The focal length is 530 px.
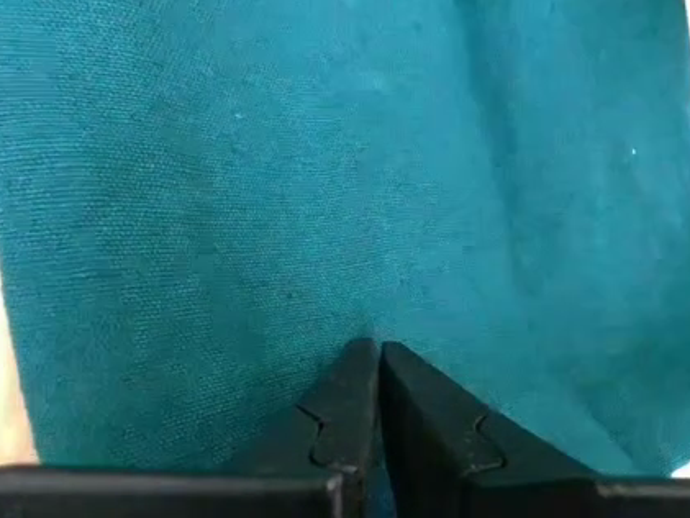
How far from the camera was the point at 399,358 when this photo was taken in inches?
3.75

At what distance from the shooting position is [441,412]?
7.3cm

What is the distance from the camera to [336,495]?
1.37 inches

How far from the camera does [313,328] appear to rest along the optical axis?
11.2 cm

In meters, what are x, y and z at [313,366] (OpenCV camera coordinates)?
(-0.007, 0.023, 0.112)

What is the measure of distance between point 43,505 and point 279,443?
3.2cm

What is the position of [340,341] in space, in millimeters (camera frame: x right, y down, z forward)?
(-1, 18, 115)

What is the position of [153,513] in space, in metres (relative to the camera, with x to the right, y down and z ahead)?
(-0.013, 0.017, 0.035)

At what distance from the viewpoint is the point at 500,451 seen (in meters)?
0.063

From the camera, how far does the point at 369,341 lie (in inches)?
4.18

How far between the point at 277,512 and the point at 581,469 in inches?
1.62

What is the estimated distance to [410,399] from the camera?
0.260 ft

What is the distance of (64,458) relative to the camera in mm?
86

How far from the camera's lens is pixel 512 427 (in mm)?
69
